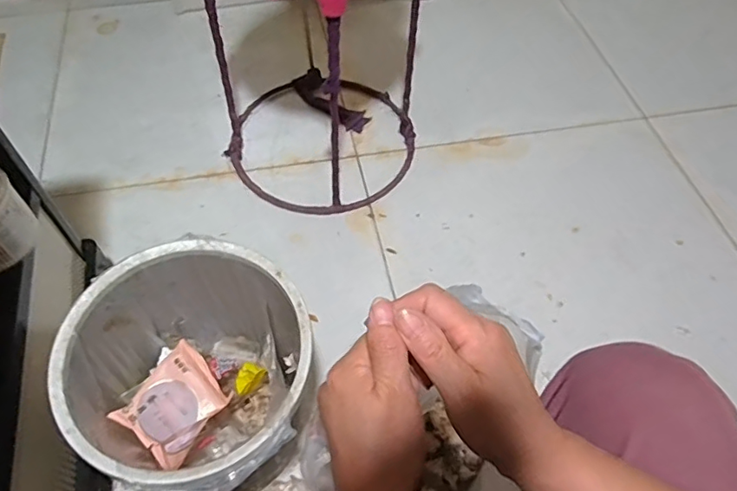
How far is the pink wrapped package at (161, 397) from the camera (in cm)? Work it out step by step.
Edge pixels: (211, 369), (141, 443)
Real span ≈ 11.2 cm
Apparent span = sqrt((211 - 141)^2 + (443 - 369)^2) = 102 px
Focal length ≈ 540 px
Distance from the camera = focal length * real span / apparent span = 540 * 11.2 / 102 = 59.3 cm
